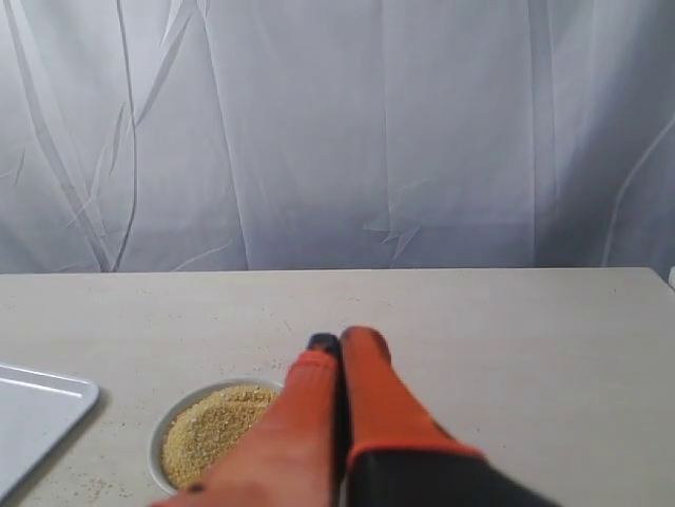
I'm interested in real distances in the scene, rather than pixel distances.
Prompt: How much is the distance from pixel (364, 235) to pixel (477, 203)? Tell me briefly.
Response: The distance is about 18.4 centimetres.

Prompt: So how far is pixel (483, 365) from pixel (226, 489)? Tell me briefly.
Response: About 52.3 centimetres apart.

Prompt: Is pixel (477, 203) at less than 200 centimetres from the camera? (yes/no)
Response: Yes

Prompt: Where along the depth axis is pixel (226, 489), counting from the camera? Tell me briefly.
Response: Depth: 6.3 centimetres.

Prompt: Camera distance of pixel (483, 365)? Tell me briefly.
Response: Roughly 54.6 centimetres from the viewpoint.

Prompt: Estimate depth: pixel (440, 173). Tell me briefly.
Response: Maybe 78.6 centimetres.

